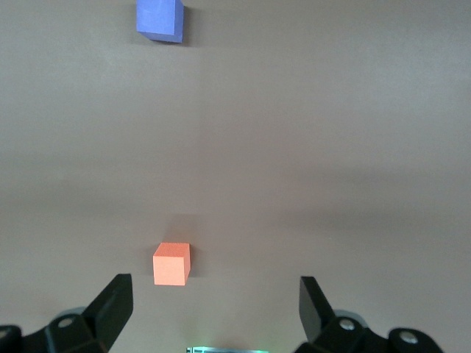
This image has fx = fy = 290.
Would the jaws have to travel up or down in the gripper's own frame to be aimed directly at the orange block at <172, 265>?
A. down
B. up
A
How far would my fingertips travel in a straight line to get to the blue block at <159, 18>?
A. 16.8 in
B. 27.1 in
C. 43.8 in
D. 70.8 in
A
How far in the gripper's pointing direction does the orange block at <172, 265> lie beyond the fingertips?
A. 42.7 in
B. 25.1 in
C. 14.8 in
C
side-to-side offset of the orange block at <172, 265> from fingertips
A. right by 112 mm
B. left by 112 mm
B
